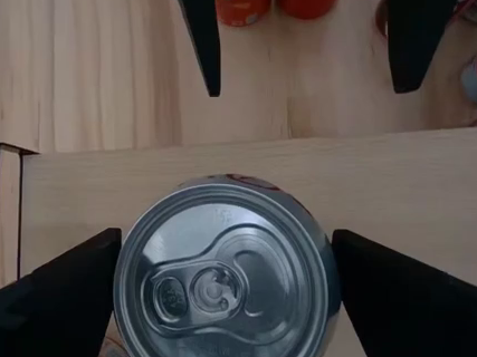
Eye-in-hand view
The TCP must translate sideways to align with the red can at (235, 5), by 2.4 cm right.
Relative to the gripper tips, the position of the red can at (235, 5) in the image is higher.
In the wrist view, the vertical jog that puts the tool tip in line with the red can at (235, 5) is 9.8 cm up.
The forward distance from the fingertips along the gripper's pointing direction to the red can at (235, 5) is 27.3 cm.
